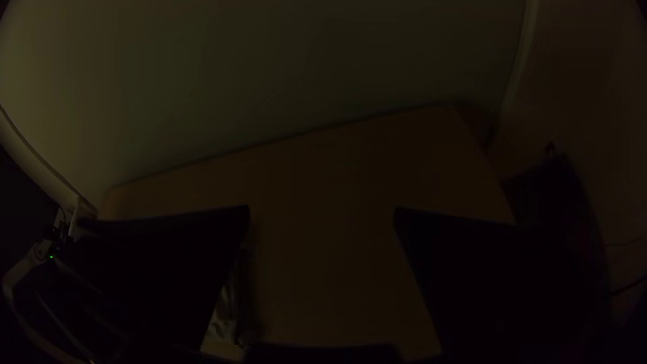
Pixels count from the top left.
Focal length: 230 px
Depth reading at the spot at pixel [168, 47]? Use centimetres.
32.8
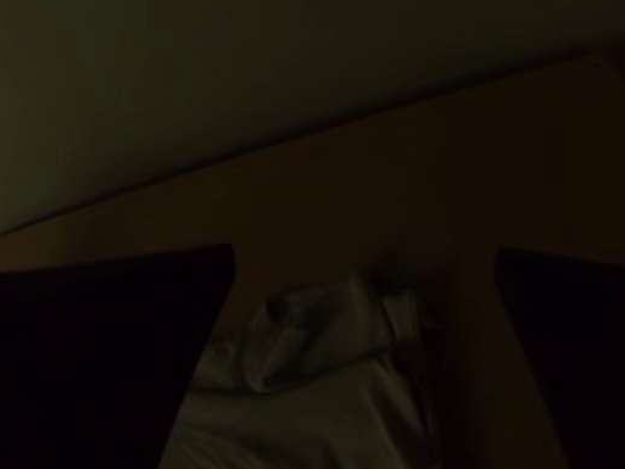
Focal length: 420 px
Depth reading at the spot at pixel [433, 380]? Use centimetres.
35.9
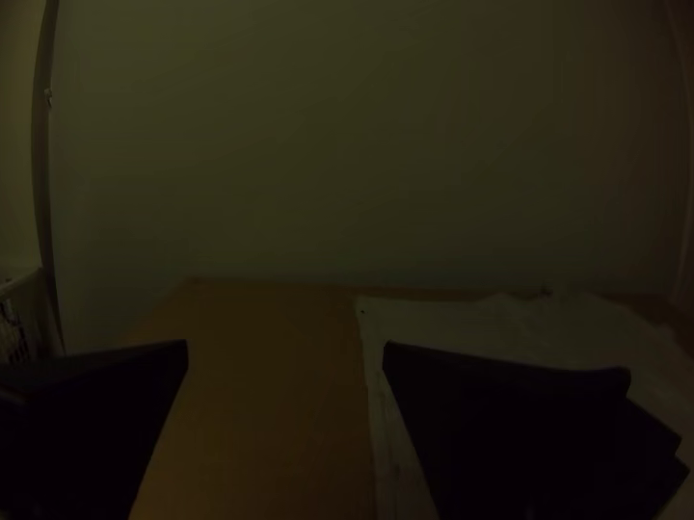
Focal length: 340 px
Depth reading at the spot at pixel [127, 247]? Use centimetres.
55.3
